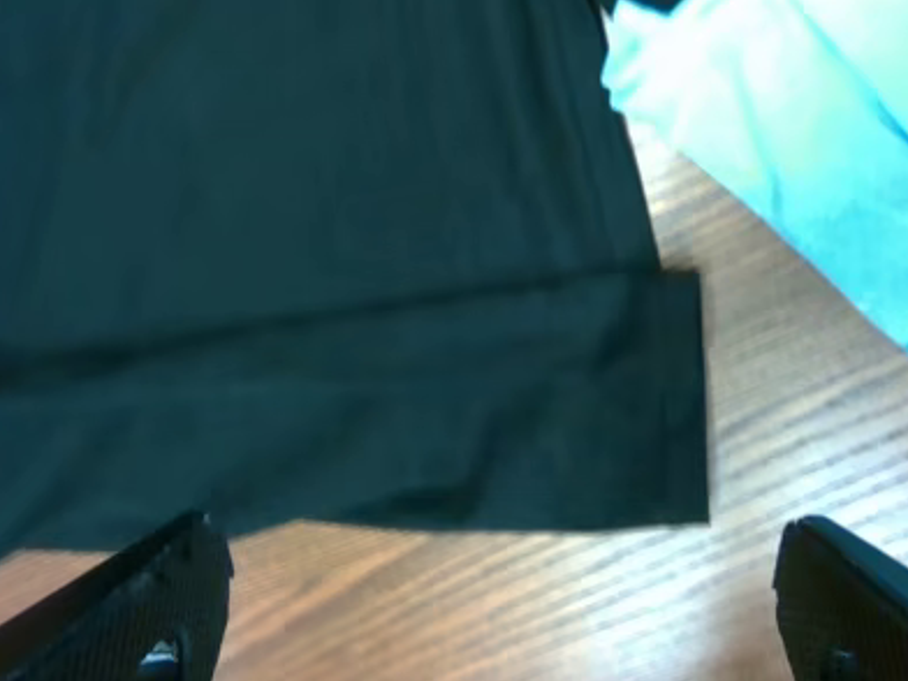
jaw tips to the dark cloth at column 211, row 249 forward along the tool axis: 263 mm
the dark cloth at column 211, row 249 sideways distance from gripper: left: 141 mm
